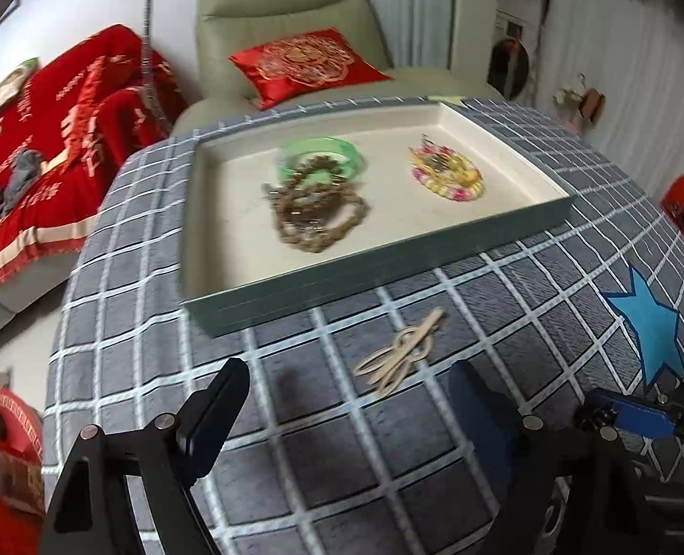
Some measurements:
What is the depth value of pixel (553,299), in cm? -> 15.7 centimeters
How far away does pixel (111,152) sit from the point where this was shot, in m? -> 0.557 meters
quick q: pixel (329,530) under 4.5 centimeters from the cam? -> no
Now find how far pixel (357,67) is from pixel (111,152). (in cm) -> 77.3 centimeters
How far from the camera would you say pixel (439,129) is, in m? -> 0.317 meters
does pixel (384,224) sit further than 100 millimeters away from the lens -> yes
